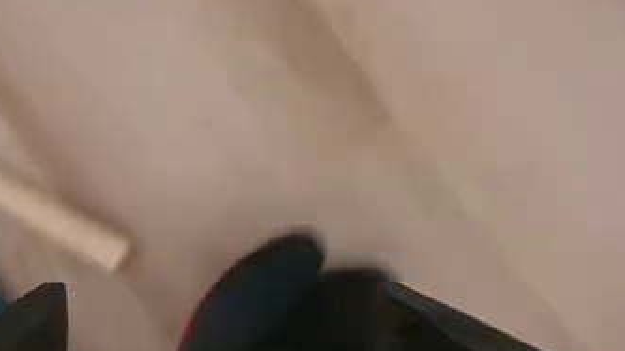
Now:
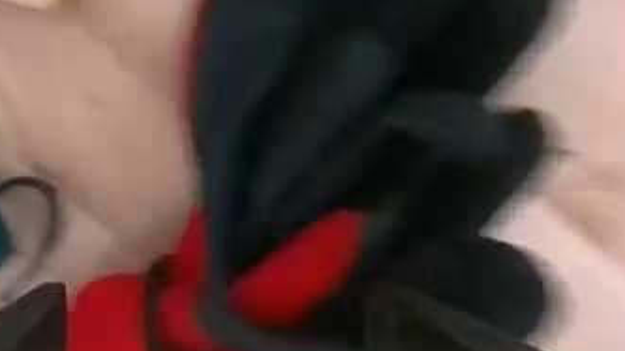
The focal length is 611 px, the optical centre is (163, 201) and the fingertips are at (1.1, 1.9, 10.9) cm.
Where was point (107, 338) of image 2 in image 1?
out of view
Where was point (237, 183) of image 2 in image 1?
out of view
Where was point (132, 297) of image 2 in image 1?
out of view
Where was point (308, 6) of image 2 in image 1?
[260, 335]
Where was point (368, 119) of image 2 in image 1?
out of view
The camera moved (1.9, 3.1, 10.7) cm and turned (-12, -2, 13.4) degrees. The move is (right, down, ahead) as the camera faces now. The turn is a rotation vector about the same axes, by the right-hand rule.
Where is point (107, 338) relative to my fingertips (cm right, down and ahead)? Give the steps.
In image 1: out of view, so can't triangulate
Estimated depth ~ 16.6 cm
Right of the camera = (x - centre x) * depth / focal length = (107 - 163) * 16.6 / 611 = -1.5 cm
Down from the camera = (y - centre y) * depth / focal length = (338 - 201) * 16.6 / 611 = 3.7 cm
From the fingertips = (right, down, depth) - fingertips = (-1.5, 3.7, 16.6) - (1.1, 1.9, 10.9) = (-2.6, 1.8, 5.7) cm
Between the fingers? no
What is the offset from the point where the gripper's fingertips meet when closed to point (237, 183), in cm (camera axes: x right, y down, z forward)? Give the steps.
In image 1: out of view, so can't triangulate
Estimated depth ~ 14.6 cm
Right of the camera = (x - centre x) * depth / focal length = (237 - 163) * 14.6 / 611 = 1.8 cm
Down from the camera = (y - centre y) * depth / focal length = (183 - 201) * 14.6 / 611 = -0.4 cm
From the fingertips = (right, down, depth) - fingertips = (1.8, -0.4, 14.6) - (1.1, 1.9, 10.9) = (0.7, -2.3, 3.7) cm
Between the fingers? no
